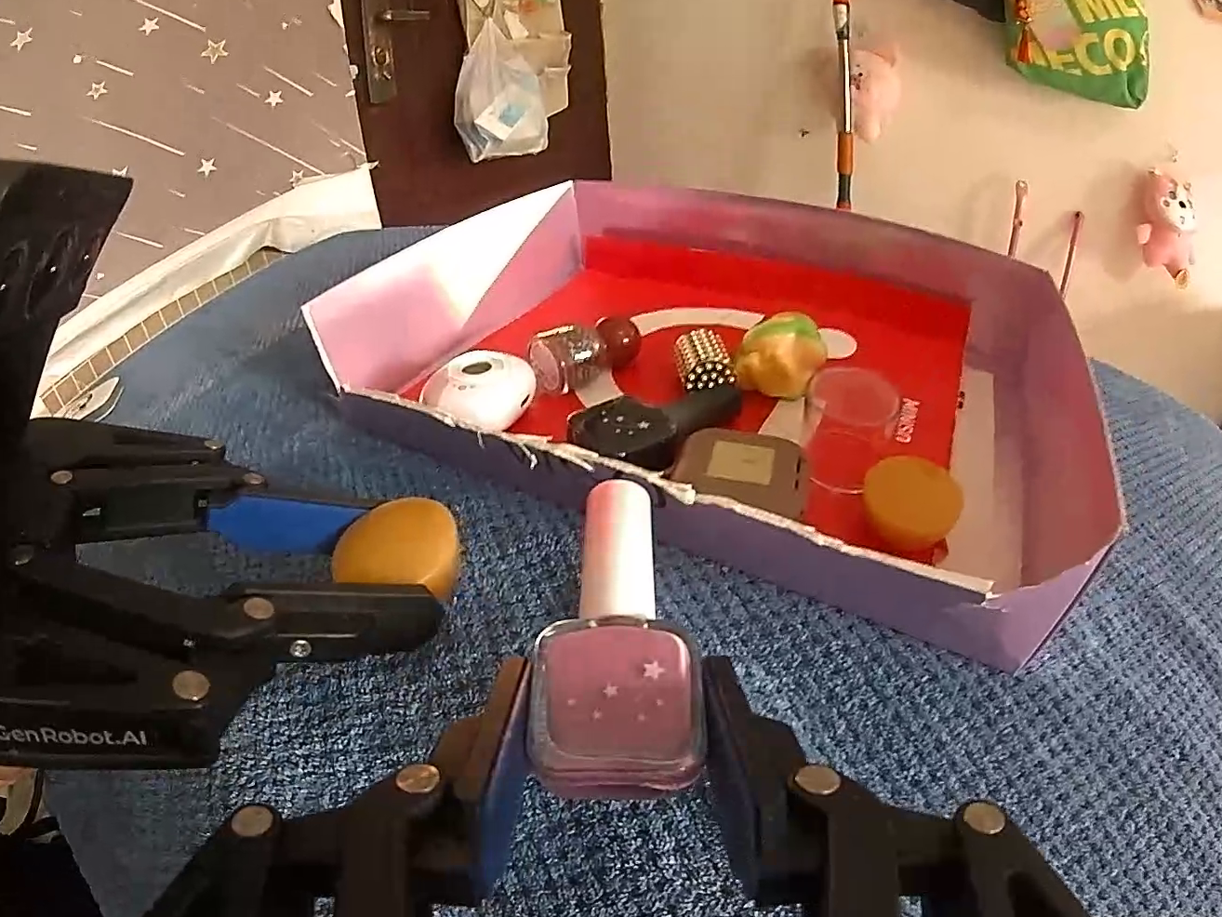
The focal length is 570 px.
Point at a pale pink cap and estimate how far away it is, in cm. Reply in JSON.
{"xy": [620, 553], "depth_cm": 13.2}
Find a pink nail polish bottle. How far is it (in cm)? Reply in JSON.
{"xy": [616, 702], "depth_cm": 10.4}
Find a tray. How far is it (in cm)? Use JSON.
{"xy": [1079, 460], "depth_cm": 14.1}
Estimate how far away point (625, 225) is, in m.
0.348
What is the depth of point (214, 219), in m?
0.538
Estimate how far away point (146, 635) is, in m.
0.079
